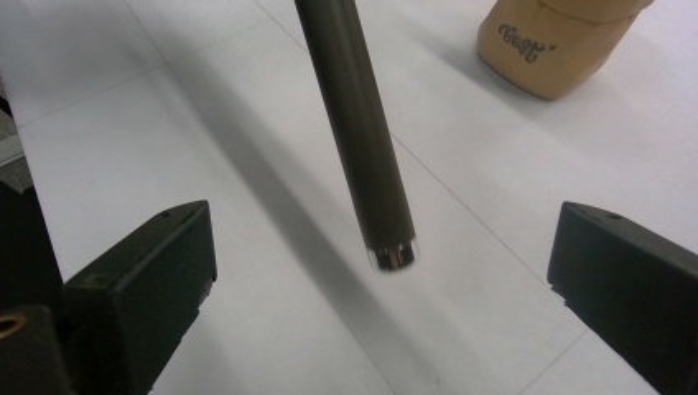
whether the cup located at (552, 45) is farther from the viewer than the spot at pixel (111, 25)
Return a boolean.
false
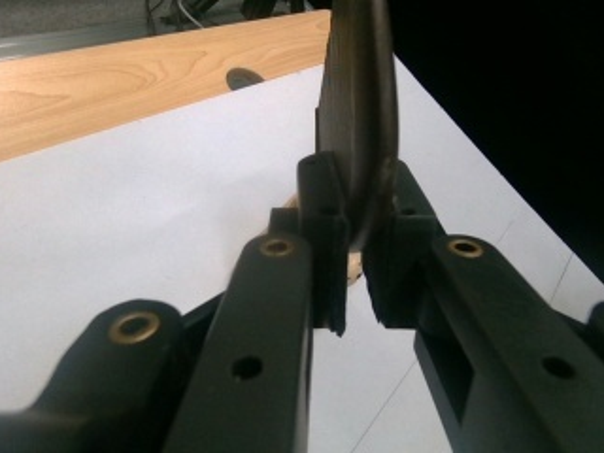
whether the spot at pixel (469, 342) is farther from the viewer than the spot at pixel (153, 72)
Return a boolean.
false
